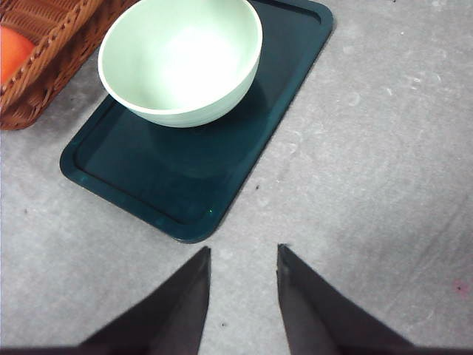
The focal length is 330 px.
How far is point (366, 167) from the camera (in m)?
0.271
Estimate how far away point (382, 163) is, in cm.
27.1
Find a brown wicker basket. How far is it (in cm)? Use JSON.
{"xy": [66, 29], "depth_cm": 29.5}
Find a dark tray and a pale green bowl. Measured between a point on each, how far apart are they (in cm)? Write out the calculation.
Dark tray: pixel (176, 177), depth ≈ 28.6 cm
Pale green bowl: pixel (179, 59), depth ≈ 31.8 cm
Difference in the image plane ≈ 11.2 cm
Depth difference = 31.8 - 28.6 = 3.2 cm
Straight-line distance = √(difference in the image plane² + depth difference²) = √(11.2² + 3.2²) = 11.6 cm
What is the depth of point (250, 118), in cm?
30.1
